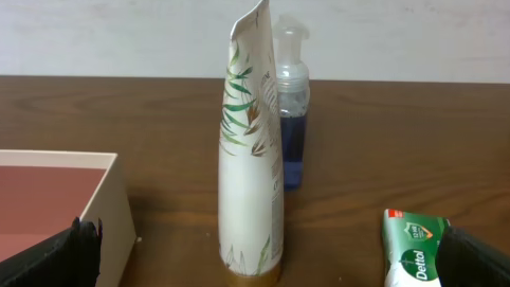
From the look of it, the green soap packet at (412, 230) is 29.1 cm from the camera.
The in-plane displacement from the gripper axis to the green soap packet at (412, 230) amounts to 12.3 cm right and 13.0 cm down.
